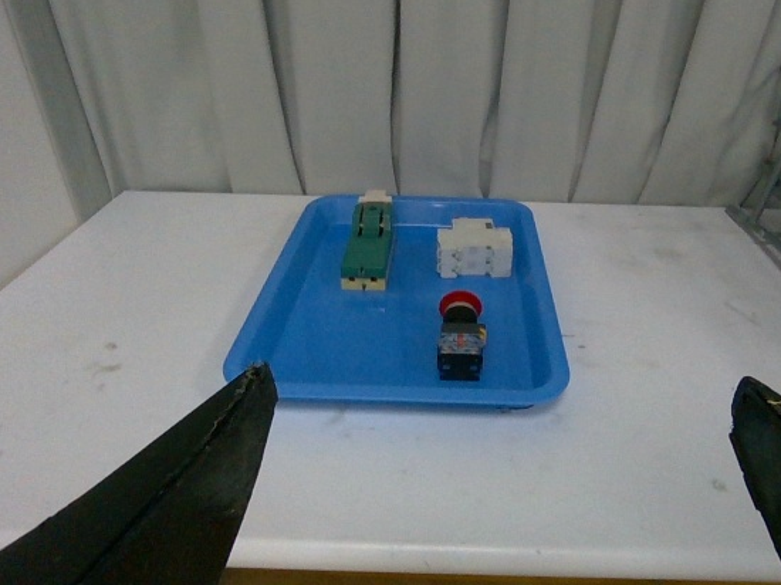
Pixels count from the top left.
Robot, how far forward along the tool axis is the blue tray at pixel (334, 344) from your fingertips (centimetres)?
31 cm

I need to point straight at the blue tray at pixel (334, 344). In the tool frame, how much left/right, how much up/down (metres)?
left by 0.10 m / down by 0.25 m

